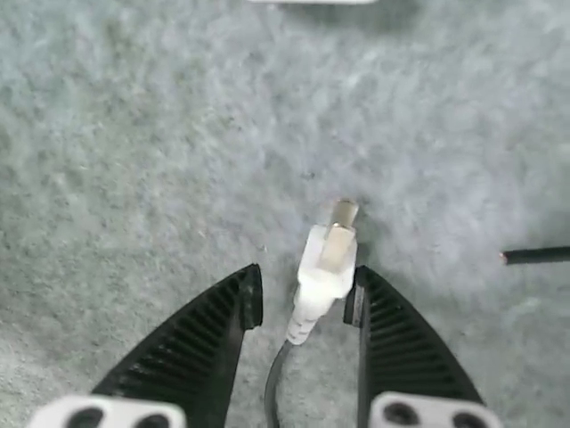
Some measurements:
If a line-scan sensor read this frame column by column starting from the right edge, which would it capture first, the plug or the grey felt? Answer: the plug
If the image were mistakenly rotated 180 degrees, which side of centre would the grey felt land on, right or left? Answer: right
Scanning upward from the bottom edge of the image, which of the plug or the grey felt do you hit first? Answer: the plug
